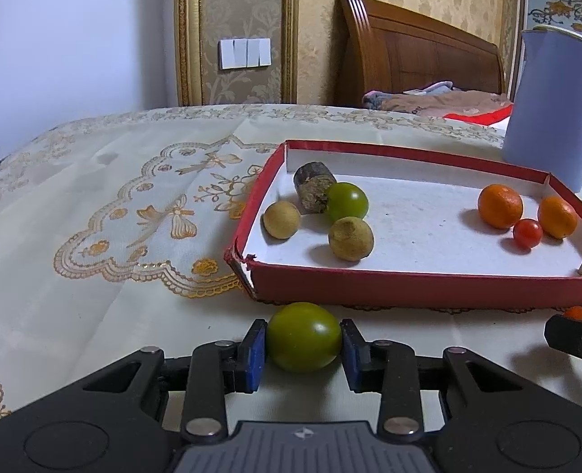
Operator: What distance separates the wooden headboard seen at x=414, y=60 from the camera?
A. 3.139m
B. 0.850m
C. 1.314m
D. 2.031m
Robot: C. 1.314m
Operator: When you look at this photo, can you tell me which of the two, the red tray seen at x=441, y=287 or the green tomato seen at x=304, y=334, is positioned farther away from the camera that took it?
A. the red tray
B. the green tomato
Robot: A. the red tray
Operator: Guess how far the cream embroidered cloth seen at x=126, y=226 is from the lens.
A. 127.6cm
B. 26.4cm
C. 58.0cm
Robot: B. 26.4cm
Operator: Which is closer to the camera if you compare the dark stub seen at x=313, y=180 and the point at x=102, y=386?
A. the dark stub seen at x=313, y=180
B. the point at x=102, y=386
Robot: B. the point at x=102, y=386
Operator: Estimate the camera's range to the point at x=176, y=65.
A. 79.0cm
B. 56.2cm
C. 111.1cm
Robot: A. 79.0cm
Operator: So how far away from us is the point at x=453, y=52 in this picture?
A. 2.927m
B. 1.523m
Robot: B. 1.523m
